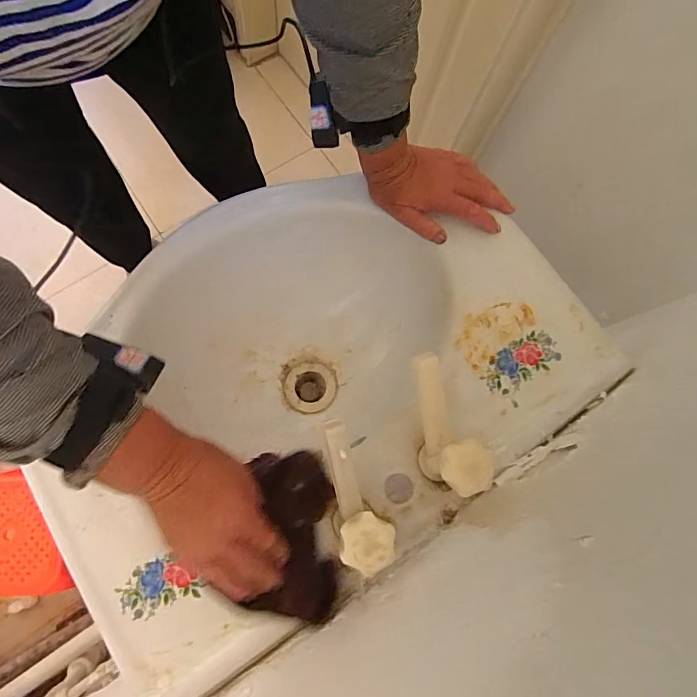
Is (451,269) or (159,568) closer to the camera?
(159,568)

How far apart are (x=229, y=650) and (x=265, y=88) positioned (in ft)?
4.669

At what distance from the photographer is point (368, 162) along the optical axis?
19.41 inches

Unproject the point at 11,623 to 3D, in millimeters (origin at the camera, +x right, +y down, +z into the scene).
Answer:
(-787, 638, 1010)

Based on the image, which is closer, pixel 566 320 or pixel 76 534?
pixel 76 534

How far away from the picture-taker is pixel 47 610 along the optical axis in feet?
3.433

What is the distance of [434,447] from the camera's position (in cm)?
43.8

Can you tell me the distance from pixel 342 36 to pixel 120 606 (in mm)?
523

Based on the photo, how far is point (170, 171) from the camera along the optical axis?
1.213m

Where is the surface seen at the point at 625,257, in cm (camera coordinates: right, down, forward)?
(43.4, -14.8, 73.9)

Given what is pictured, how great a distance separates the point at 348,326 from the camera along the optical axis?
0.593m

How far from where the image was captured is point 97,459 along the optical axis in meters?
0.313

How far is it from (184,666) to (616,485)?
65.8cm

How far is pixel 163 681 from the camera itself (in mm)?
397

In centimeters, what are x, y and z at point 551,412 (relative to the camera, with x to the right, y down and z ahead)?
(20.6, 6.4, 48.4)

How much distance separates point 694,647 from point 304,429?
0.472 meters

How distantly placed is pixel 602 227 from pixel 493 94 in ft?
0.983

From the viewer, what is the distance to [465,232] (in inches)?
20.43

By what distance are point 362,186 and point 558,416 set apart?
340 mm

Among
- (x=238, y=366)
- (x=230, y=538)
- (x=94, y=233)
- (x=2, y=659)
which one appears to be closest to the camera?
(x=230, y=538)

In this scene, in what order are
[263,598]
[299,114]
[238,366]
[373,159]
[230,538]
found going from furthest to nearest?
1. [299,114]
2. [238,366]
3. [373,159]
4. [263,598]
5. [230,538]

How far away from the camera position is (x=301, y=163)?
4.460 feet

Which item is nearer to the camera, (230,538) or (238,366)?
(230,538)
